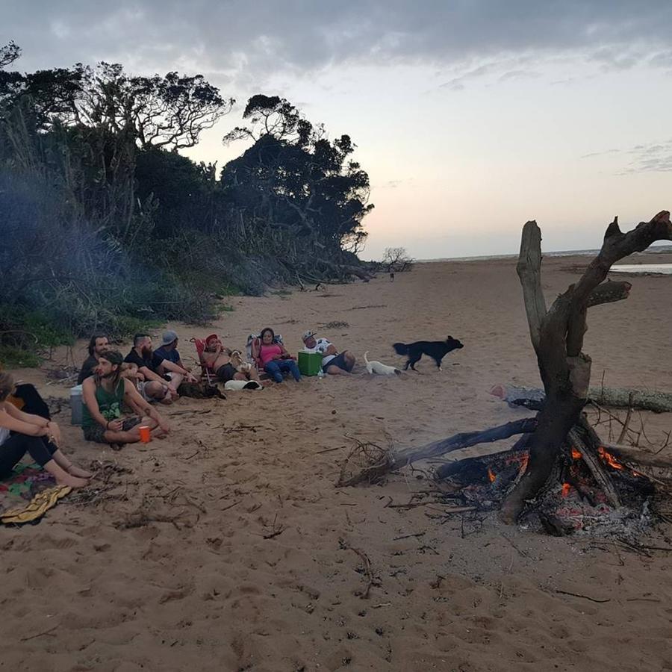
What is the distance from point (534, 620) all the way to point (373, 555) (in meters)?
1.07

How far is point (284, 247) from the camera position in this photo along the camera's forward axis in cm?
2700

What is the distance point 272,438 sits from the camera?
5871mm

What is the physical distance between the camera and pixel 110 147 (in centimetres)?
1599

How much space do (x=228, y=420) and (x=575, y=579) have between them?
13.7ft

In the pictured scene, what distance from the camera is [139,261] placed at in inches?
584

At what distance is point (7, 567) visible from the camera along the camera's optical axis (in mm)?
3363

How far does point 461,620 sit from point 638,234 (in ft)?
7.54

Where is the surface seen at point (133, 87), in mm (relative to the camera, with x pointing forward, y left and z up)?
(25688, 9282, 11367)

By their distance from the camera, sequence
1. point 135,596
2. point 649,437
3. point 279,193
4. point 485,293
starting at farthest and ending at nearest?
point 279,193 → point 485,293 → point 649,437 → point 135,596

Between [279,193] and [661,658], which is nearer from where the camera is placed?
[661,658]

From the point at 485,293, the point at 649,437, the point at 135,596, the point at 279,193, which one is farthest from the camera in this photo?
the point at 279,193

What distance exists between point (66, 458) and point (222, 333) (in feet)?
26.0

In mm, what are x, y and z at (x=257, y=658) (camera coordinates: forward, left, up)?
(2699, 375, -1550)

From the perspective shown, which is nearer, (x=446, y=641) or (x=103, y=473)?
(x=446, y=641)

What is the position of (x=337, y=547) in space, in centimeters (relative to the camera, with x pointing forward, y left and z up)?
(373, -1, -141)

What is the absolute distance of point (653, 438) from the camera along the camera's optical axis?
227 inches

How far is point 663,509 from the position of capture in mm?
3936

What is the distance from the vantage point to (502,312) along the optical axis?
1684 centimetres

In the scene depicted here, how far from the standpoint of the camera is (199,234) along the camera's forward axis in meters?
22.3

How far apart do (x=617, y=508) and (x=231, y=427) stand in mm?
3896

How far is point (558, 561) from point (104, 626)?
263 cm

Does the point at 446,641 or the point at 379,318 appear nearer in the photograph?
the point at 446,641
